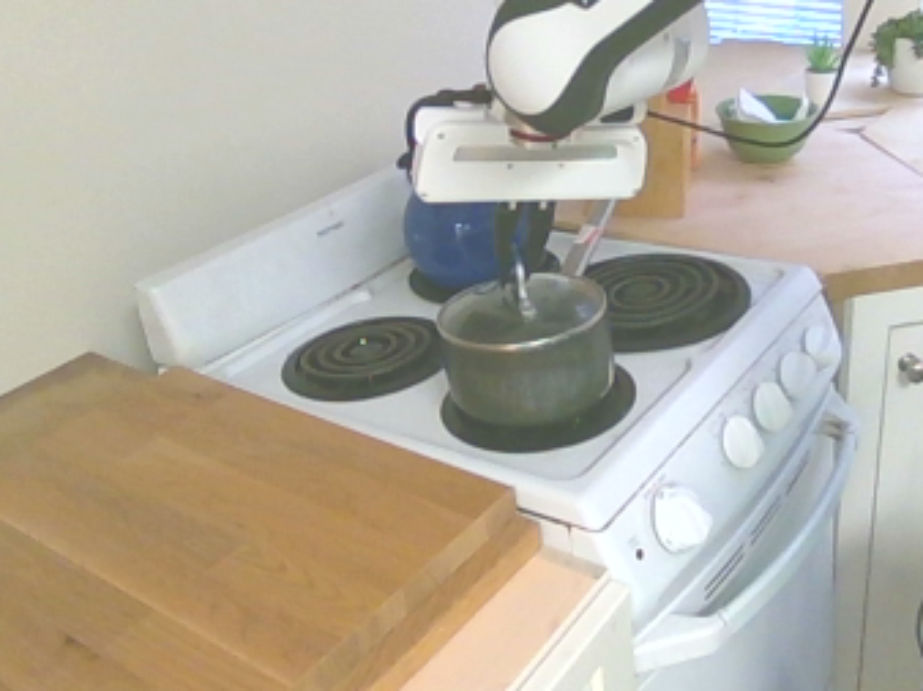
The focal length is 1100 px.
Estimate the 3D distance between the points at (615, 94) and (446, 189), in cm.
22.1
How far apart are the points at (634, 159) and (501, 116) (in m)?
0.13
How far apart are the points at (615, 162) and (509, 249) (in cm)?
12.3
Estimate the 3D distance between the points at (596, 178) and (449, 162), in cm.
13.0
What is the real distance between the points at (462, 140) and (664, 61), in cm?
19.8
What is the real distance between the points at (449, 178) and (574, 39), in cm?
24.1
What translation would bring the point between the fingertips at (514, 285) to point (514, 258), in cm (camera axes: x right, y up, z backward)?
0.0, 2.5, 3.0
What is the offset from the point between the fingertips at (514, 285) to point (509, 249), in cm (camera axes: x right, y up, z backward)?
-0.4, 3.2, 3.6
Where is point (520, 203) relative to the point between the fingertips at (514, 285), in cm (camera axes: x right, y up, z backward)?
0.5, 7.2, 6.0
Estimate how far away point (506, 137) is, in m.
0.91
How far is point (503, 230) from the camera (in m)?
0.96
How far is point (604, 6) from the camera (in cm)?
68.8
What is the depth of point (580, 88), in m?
0.72
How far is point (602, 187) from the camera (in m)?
0.95
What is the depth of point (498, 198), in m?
0.94
